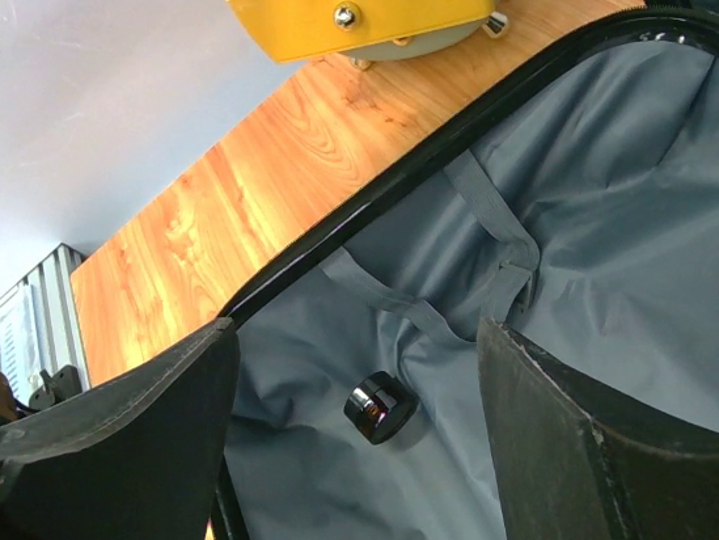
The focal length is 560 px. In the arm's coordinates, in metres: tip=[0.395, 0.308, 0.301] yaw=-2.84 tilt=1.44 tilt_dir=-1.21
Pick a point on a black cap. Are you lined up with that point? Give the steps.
Black cap: at (380, 406)
Where the gripper would land if lowered straight down: (528, 488)
Gap right in the image ≈ -0.094 m
Gap up in the image ≈ 0.061 m
Image right, in the arm's axes = (cos(yaw), sin(yaw)) = (cos(-2.84), sin(-2.84)) = (-0.955, -0.297)
Image up, in the arm's axes = (-sin(yaw), cos(yaw)) = (0.297, -0.955)
Move = gap right * image right + gap up * image up = -0.094 * (-0.955, -0.297) + 0.061 * (0.297, -0.955) = (0.108, -0.030) m
Goal = tip + move = (0.395, 0.308) + (0.108, -0.030) = (0.503, 0.278) m
Length of the move = sqrt(0.108^2 + (-0.030)^2) = 0.112 m
Lined up (within 0.02 m)? 0.112 >= 0.02, so no
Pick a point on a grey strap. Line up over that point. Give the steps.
Grey strap: at (341, 268)
Where the gripper would land if lowered straight down: (528, 488)
Gap right in the image ≈ -0.096 m
Gap up in the image ≈ 0.145 m
Image right, in the arm's axes = (cos(yaw), sin(yaw)) = (cos(-2.84), sin(-2.84)) = (-0.955, -0.297)
Image up, in the arm's axes = (-sin(yaw), cos(yaw)) = (0.297, -0.955)
Move = gap right * image right + gap up * image up = -0.096 * (-0.955, -0.297) + 0.145 * (0.297, -0.955) = (0.135, -0.110) m
Goal = tip + move = (0.395, 0.308) + (0.135, -0.110) = (0.530, 0.198) m
Length of the move = sqrt(0.135^2 + (-0.110)^2) = 0.174 m
Lined up before moving (within 0.02 m)? 0.174 >= 0.02, so no
